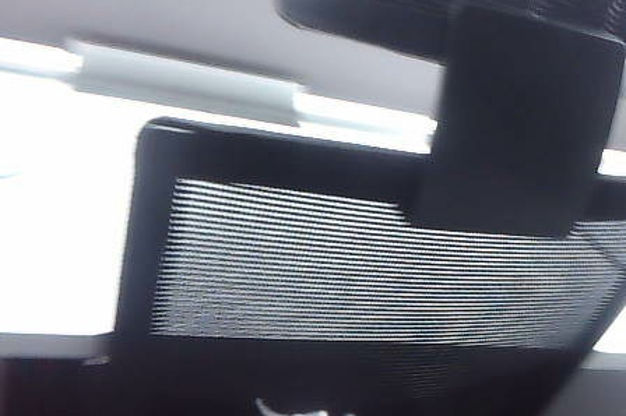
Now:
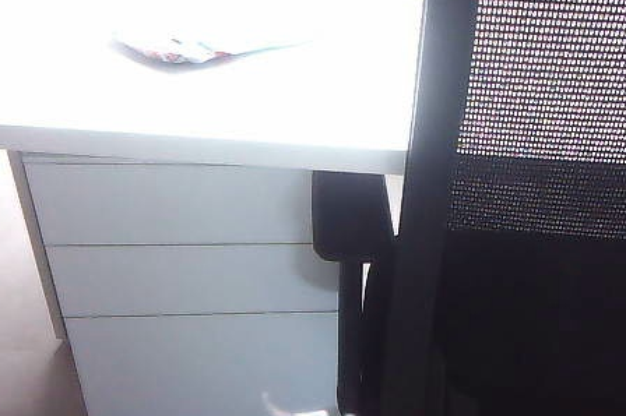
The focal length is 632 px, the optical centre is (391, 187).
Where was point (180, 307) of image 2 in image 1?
out of view
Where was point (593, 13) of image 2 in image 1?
[279, 250]
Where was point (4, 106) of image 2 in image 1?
out of view
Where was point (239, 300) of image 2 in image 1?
out of view
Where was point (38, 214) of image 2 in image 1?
out of view
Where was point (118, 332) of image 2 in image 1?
out of view
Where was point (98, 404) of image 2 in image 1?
out of view
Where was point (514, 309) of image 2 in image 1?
out of view
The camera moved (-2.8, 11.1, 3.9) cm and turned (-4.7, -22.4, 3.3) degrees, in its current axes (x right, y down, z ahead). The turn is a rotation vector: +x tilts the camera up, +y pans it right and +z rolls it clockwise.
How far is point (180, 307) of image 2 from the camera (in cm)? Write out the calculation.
In image 1: out of view, so can't triangulate
Depth by eye: about 92.6 cm
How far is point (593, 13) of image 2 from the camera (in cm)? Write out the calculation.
In image 1: (279, 250)
Lens distortion: small
Corrected for the turn = (279, 250) rotated by (4.7, 22.4, -3.3) degrees = (532, 197)
Shift in y = 197 - 13 = 184 px
Pixels from centre = 197 - 187 = 10 px
Depth = (focal length * move down - pixels from centre * move ahead) / shift = (632 * 11.1 - 10 * 3.9) / 184 = (7015.2 - 39) / 184 = 6976.2 / 184 = 37.9 cm
